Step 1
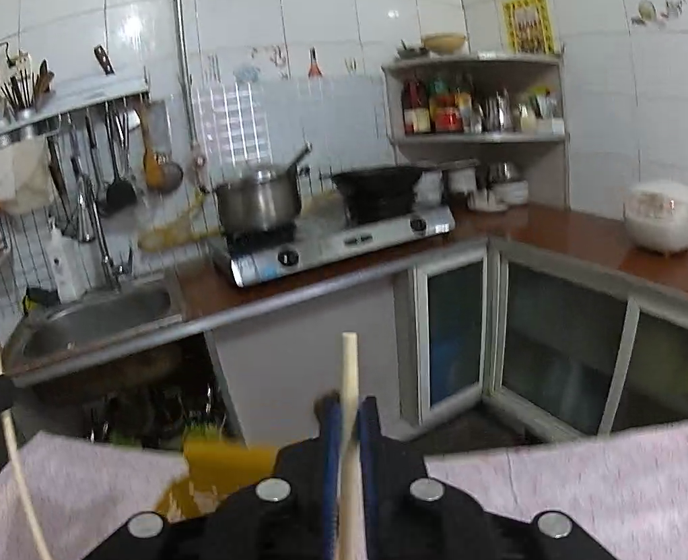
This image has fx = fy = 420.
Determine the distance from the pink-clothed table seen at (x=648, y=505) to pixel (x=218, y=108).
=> Approximately 5.1 feet.
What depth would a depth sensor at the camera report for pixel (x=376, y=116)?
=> Approximately 5.4 feet.
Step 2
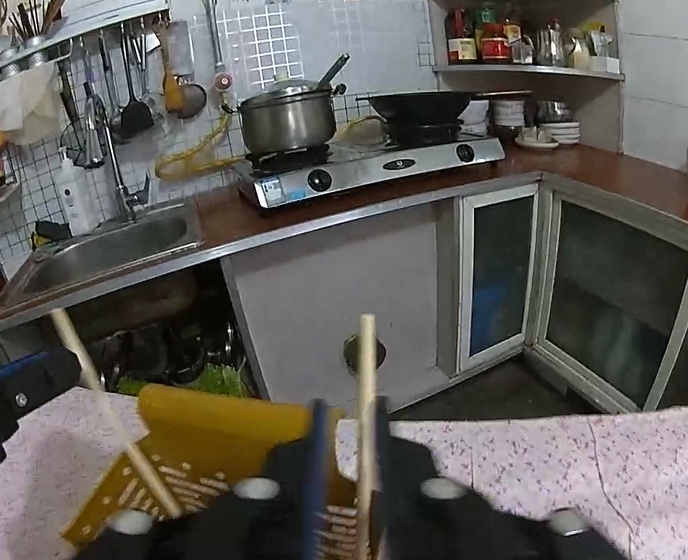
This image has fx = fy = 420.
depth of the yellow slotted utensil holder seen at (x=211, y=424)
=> Approximately 0.6 feet.
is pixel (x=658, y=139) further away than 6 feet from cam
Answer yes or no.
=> No.
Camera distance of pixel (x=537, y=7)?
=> Approximately 4.2 feet.
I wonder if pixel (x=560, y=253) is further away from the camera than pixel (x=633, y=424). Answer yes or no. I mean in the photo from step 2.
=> Yes.
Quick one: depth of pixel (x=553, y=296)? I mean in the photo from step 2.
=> Approximately 4.1 feet.
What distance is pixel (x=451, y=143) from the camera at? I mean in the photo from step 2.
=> Approximately 3.5 feet.
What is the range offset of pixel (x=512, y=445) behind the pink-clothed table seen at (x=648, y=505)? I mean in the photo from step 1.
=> Approximately 3.4 feet.
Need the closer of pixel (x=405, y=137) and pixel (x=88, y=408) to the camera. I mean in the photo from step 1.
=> Pixel (x=88, y=408).
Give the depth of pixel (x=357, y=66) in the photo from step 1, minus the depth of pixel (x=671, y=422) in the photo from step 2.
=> 4.2 feet.
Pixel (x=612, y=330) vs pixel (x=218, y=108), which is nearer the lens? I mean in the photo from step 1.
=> Pixel (x=612, y=330).
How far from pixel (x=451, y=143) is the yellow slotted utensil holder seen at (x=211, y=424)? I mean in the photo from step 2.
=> Approximately 3.4 feet.
